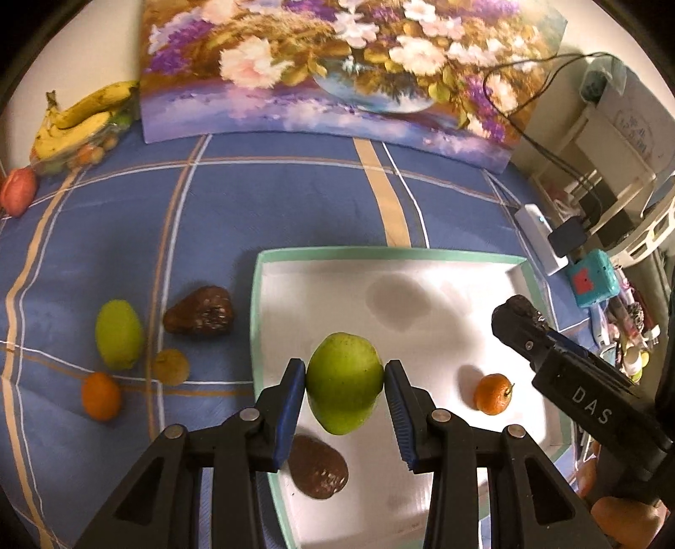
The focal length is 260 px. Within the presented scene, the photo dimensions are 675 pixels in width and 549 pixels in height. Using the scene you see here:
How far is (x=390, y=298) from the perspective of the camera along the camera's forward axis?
21.0cm

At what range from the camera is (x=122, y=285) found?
0.515 ft

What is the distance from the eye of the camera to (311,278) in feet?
0.65

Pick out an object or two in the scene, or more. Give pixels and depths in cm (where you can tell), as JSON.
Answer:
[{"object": "white tray", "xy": [422, 254], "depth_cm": 20.9}, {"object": "small yellowish fruit", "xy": [171, 366], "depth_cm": 13.4}, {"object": "orange", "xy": [101, 396]}, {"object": "green pear-like fruit", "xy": [344, 406], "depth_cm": 10.8}, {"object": "red fruit", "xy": [17, 192]}, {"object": "brown wrinkled fruit", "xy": [319, 467], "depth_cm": 12.3}]

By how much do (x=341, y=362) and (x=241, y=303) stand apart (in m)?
0.10

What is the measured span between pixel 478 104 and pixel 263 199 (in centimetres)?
33.9

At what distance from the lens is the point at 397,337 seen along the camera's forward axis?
0.20m

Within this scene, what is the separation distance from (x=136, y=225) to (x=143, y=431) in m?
0.18

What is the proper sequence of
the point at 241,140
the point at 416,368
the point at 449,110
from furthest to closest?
the point at 449,110
the point at 241,140
the point at 416,368

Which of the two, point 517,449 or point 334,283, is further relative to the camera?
point 334,283

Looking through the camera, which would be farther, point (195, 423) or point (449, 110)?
point (449, 110)

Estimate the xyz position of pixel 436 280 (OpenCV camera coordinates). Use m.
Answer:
(0.088, -0.015, 0.230)

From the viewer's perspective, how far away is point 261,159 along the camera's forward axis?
0.800ft

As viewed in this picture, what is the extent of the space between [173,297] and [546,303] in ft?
1.35

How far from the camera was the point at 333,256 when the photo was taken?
189 millimetres

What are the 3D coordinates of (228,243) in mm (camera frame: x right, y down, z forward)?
(-92, -44, 195)

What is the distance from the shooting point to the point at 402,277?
0.727 feet

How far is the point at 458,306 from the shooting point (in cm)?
22.5
